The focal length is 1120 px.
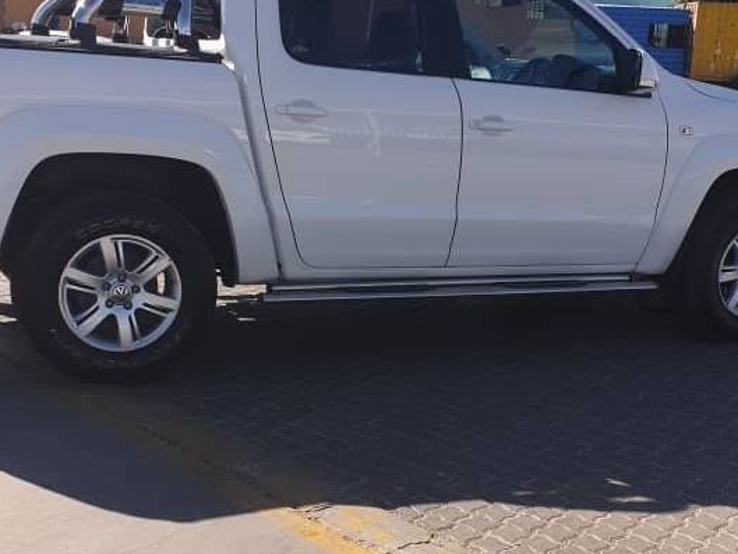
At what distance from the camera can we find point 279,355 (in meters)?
5.96

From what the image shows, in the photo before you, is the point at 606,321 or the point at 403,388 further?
the point at 606,321

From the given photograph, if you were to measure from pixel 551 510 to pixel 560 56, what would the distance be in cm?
279

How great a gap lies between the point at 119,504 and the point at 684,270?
3.81 meters

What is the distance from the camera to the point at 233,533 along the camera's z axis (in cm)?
384

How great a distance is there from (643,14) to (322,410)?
1319 inches

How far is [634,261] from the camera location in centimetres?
629

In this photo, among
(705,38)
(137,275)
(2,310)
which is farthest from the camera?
(705,38)

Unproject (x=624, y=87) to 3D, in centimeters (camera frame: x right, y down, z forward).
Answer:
(135, -100, 594)

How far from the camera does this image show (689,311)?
21.5 ft

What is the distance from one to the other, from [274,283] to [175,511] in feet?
5.58

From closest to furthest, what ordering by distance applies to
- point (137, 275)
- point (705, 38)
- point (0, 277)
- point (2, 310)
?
point (137, 275) < point (2, 310) < point (0, 277) < point (705, 38)

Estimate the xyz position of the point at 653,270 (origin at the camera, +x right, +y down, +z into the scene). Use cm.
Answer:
(162, -4, 638)

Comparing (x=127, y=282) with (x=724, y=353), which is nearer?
(x=127, y=282)

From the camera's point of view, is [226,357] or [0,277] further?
[0,277]

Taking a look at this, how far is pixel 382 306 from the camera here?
7.18 meters

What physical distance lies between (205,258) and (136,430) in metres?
0.91

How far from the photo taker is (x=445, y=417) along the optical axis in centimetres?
510

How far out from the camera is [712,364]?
621 cm

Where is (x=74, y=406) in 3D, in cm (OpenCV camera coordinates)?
(-132, 58, 499)

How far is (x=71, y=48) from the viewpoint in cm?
489

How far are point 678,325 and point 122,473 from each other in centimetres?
377

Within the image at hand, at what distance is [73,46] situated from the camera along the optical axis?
4907 mm
